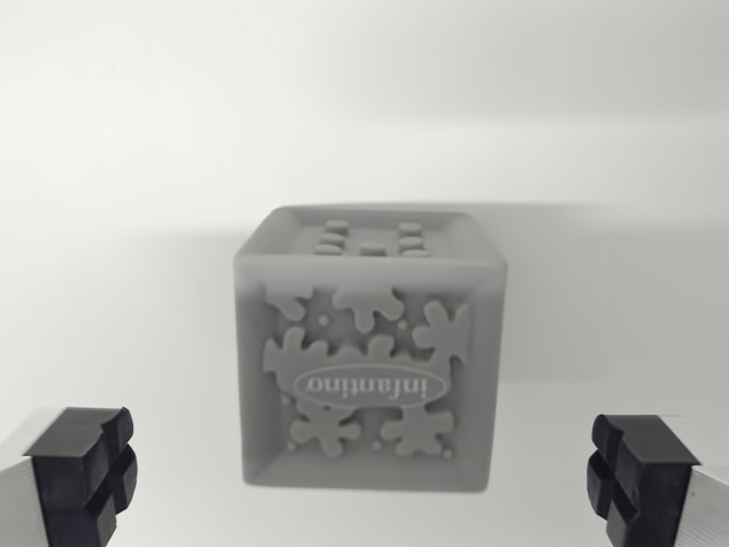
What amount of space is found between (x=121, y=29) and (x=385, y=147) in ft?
0.244

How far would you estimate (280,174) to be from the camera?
161 mm

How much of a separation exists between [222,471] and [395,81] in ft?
0.434

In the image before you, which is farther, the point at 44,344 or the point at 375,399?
the point at 44,344

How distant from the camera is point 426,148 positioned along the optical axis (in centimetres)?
15.8

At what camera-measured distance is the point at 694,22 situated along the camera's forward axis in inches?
5.86

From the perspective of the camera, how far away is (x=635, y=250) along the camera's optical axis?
16.6cm

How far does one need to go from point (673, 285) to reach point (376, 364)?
10.1 centimetres

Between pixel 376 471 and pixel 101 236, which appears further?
pixel 101 236

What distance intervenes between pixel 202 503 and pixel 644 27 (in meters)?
0.193

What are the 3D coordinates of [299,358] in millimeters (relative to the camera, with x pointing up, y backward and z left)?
(-17, -120, 16)

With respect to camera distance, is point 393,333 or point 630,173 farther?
point 630,173

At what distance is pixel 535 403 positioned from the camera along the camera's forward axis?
0.181 metres

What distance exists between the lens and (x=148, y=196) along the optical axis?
0.163 metres

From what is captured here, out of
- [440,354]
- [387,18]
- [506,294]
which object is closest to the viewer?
[440,354]

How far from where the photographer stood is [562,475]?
0.617 feet

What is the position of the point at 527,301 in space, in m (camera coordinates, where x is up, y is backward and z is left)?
(-0.008, -0.171, -0.046)

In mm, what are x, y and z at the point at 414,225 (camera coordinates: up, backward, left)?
(13, -154, -11)

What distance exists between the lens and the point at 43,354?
177 mm

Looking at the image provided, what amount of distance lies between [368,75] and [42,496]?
11.8 centimetres

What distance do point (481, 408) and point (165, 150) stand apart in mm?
108

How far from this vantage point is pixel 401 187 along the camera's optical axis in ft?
0.530

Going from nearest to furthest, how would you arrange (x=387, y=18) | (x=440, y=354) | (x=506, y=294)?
(x=440, y=354) → (x=387, y=18) → (x=506, y=294)
